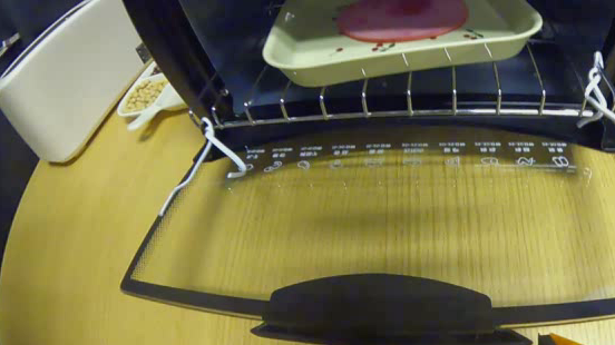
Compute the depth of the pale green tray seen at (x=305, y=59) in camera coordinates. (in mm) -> 190 millimetres
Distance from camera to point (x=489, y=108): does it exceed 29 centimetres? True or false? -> false
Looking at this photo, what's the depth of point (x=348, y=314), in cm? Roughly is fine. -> 17 centimetres
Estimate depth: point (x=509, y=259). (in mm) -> 164 millimetres
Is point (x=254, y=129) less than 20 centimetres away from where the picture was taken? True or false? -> false
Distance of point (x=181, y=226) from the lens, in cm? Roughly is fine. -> 25 centimetres
